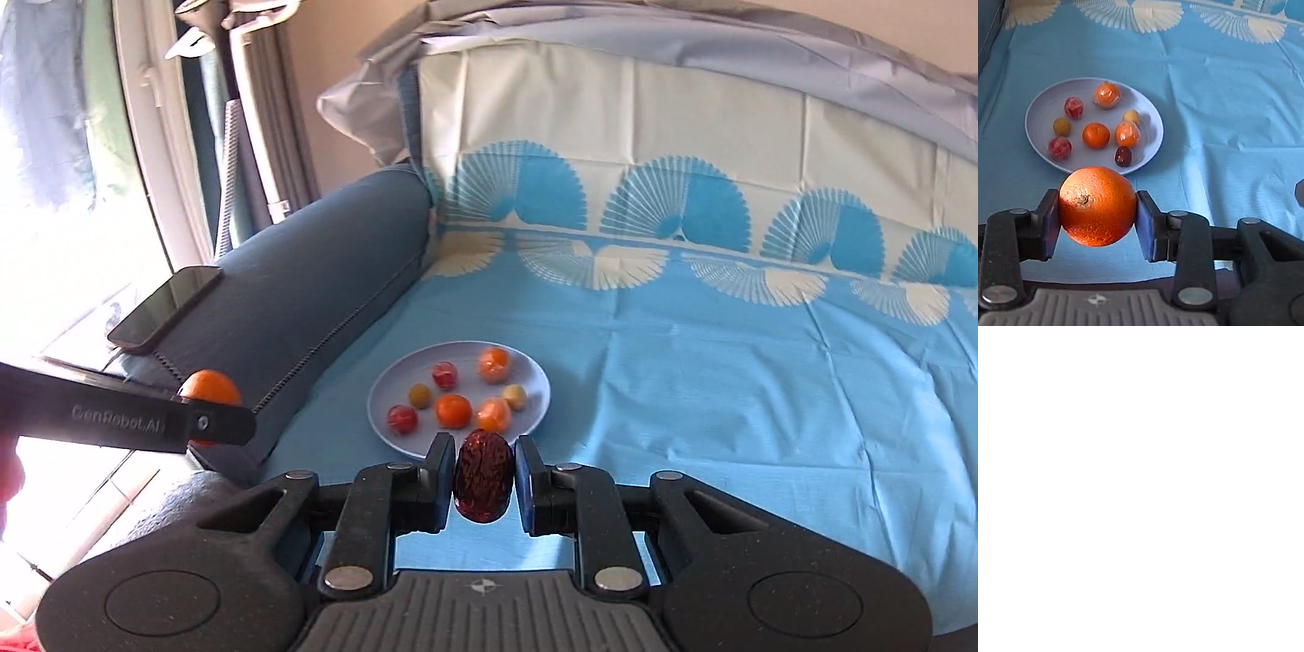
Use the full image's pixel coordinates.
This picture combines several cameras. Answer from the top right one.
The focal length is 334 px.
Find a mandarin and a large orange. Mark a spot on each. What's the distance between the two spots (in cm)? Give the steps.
Mandarin: at (1096, 135), depth ≈ 45.6 cm
Large orange: at (1097, 206), depth ≈ 13.4 cm
Difference in the image plane ≈ 1.3 cm
Depth difference = 45.6 − 13.4 = 32.2 cm
Total distance = √(difference in the image plane² + depth difference²) = √(1.3² + 32.2²) = 32.2 cm
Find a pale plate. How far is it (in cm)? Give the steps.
Pixel: (1150, 132)
Edges: (1024, 122), (1163, 128)
Size in the image = √((1163 − 1024)² + (128 − 122)²) = 139 px
Physical size ≈ 20.1 cm
Distance = focal length × physical size / size in the image = 334 × 20.1 / 139 = 48.3 cm
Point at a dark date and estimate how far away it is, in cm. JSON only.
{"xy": [1123, 156], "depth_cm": 44.3}
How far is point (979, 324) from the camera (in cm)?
5.0
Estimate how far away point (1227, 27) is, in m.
0.760
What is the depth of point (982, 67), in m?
0.592
